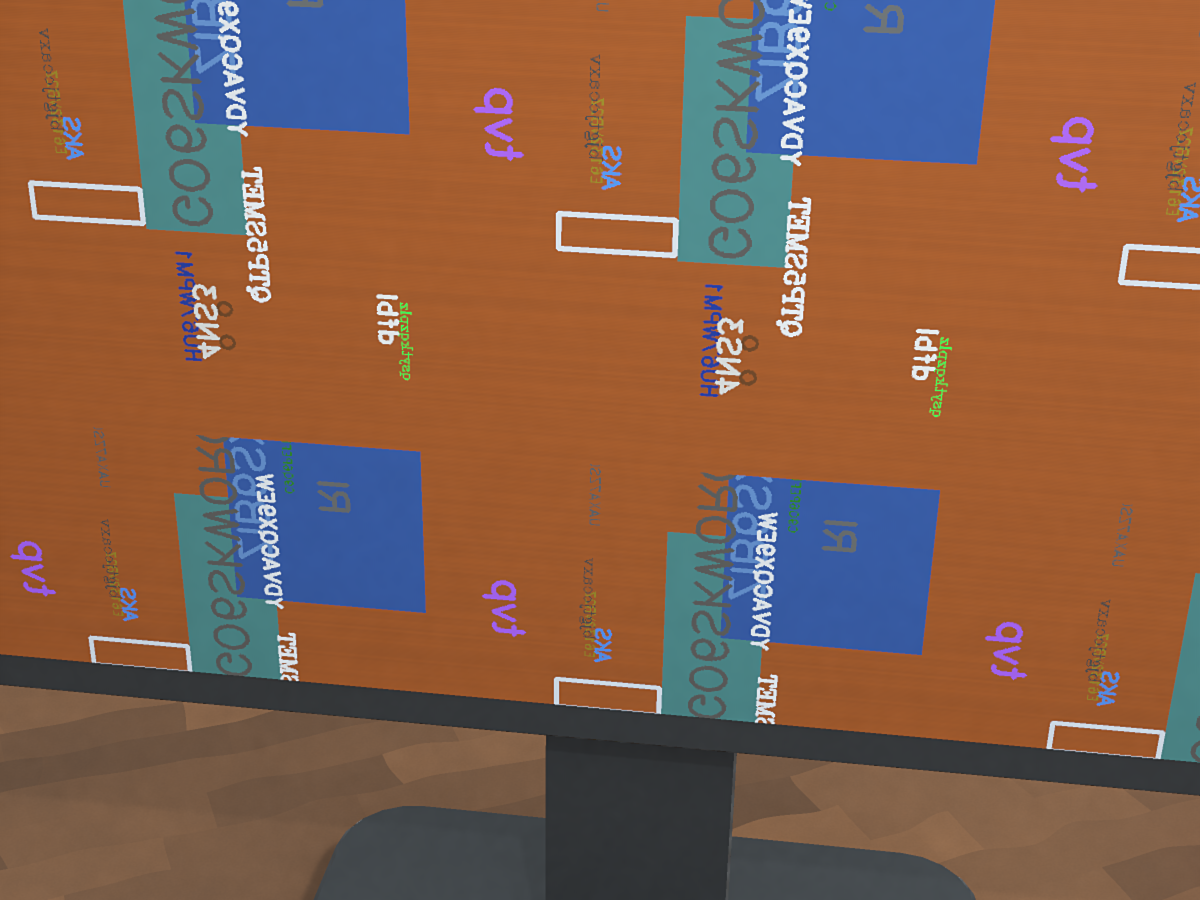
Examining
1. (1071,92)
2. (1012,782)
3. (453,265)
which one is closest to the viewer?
(1071,92)

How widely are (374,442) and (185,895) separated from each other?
0.218m

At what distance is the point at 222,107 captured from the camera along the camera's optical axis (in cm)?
43.3

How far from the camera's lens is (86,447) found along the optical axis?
18.95 inches

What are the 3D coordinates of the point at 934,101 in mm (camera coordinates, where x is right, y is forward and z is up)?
(78, 409, 81)

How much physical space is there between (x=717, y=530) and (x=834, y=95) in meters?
0.120

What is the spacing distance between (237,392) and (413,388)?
0.158ft

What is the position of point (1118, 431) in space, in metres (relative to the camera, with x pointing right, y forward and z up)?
(0.129, 0.439, 0.005)

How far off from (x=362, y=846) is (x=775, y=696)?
19.3 cm

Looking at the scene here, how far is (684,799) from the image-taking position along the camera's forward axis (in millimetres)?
518

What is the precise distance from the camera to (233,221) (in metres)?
0.446

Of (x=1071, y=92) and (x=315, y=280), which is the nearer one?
(x=1071, y=92)

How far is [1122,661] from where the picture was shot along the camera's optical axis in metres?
0.467

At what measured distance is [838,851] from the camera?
0.611 metres

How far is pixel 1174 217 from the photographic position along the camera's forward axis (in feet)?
1.356

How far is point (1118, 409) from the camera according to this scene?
0.436 m

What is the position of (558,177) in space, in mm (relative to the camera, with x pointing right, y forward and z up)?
(-10, 429, 66)

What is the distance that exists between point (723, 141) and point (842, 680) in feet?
0.504

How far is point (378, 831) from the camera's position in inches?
24.30

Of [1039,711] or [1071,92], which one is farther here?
[1039,711]

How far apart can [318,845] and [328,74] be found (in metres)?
0.307

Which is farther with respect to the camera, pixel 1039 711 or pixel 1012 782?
pixel 1012 782

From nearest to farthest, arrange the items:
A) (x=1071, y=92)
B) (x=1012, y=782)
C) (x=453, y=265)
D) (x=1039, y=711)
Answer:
(x=1071, y=92) → (x=453, y=265) → (x=1039, y=711) → (x=1012, y=782)
